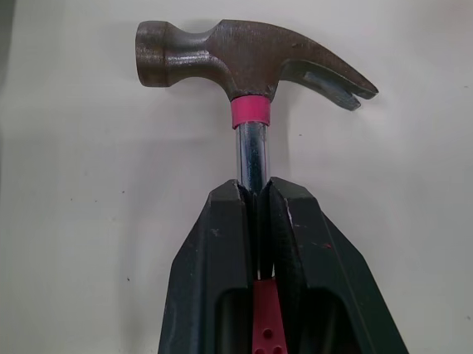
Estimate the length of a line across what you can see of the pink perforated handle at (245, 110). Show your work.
True size ≈ 1.2 cm
Edge pixels: (231, 112), (270, 109)
Size in the image = √((270 - 231)² + (112 - 109)²) = 39 px
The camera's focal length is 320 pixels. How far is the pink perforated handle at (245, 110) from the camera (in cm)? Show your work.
Distance = focal length · true size / size in the image = 320 · 1.2 / 39 = 9.8 cm
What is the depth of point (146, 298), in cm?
9.8
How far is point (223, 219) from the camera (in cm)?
7.4
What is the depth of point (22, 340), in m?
0.098
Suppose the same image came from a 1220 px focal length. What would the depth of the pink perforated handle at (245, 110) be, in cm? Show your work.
Distance = focal length · true size / size in the image = 1220 · 1.2 / 39 = 37.5 cm
